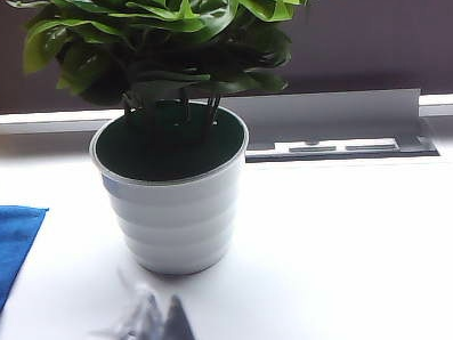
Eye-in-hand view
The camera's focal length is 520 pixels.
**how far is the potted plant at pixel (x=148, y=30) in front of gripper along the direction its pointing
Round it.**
0.30 meters

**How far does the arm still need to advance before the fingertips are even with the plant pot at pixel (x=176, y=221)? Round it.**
0.31 meters

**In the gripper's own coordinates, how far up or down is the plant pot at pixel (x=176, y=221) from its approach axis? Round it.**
0.25 meters down

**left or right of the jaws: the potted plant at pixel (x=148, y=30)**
left

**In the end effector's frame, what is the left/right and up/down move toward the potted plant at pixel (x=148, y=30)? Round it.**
0.04 meters left, 0.05 meters down

